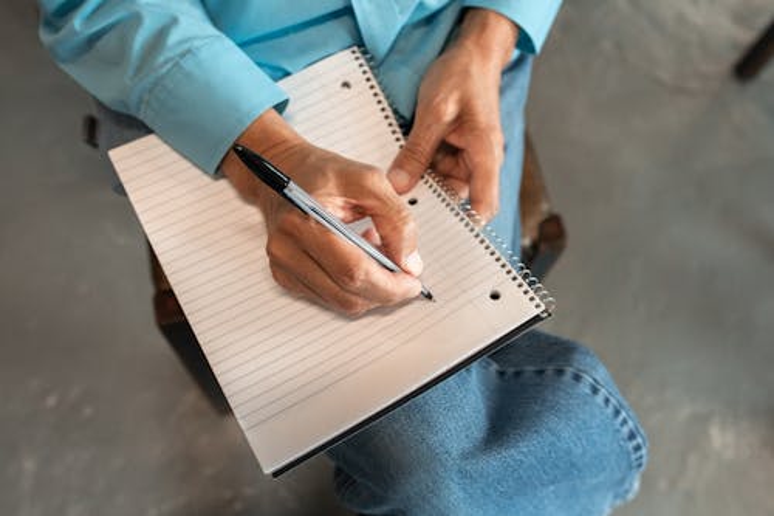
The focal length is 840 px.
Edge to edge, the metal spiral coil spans 0.5 inches.
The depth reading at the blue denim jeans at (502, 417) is 25.2 inches.
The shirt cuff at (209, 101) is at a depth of 23.2 inches.
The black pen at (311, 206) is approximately 0.4 inches in width.
